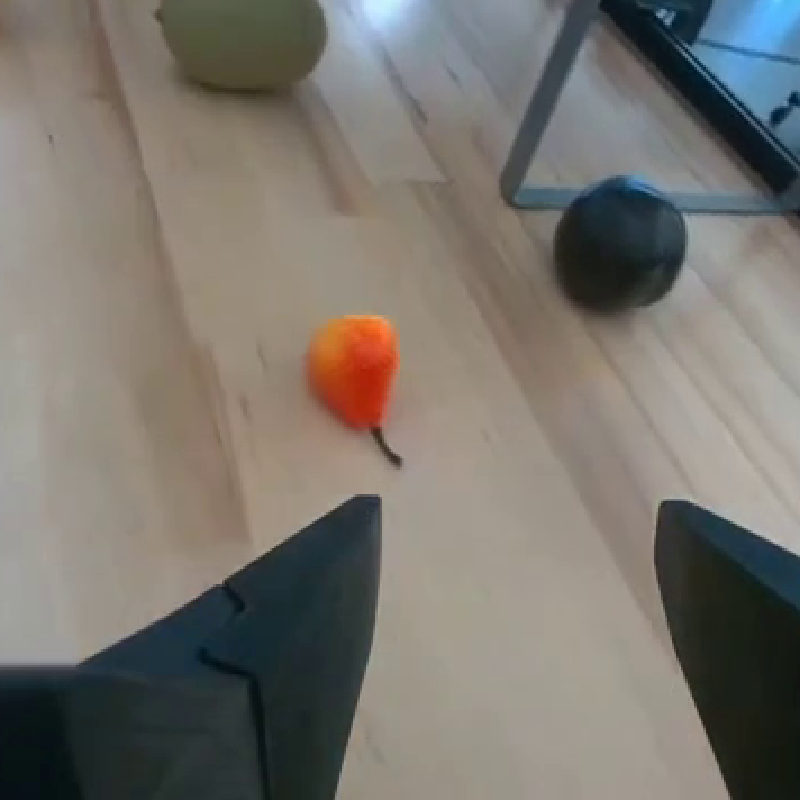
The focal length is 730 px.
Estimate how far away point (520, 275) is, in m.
0.320
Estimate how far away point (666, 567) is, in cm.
10.3
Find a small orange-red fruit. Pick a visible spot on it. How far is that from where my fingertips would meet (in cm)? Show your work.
Where the fingertips would meet: pixel (535, 523), depth ~ 10.9 cm
Small orange-red fruit: pixel (353, 342), depth ~ 22.5 cm
Forward = object depth - fingertip depth = 22.5 - 10.9 = 11.6 cm
Right of the fingertips ~ -4.5 cm
Down from the fingertips ~ -3.6 cm
Straight-line distance = sqrt(forward**2 + right**2 + down**2) = sqrt(11.6**2 + (-4.5)**2 + (-3.6)**2) = 13.0 cm
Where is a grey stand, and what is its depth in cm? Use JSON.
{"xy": [533, 196], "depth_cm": 36.0}
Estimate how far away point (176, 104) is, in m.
0.312
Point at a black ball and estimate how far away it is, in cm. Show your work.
Location: (619, 246)
Edges: (555, 253), (686, 231)
Size in the image = sqrt((686 - 555)**2 + (253 - 231)**2) = 133 px
Actual size ~ 5.6 cm
Distance from the camera = focal length * actual size / size in the image = 730 * 5.6 / 133 = 30.7 cm
